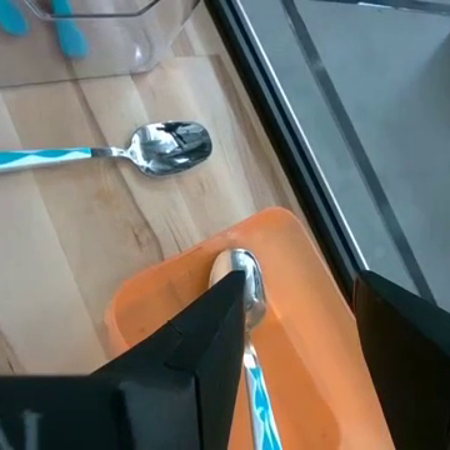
1. How far forward must the end effector still travel before its fingertips draw level with the orange tray at (x=304, y=326)? Use millimeters. Reply in plain English.
I'd say 147 millimeters.
2. fingertips to the light-blue patterned handle at (x=259, y=398), forward component along the tool axis only? Use millimeters. Reply in plain English.
86 millimeters.
3. Is the gripper pointing at the light-blue patterned handle at (x=259, y=398) tightly enough, meaning within 49 millimeters?
no
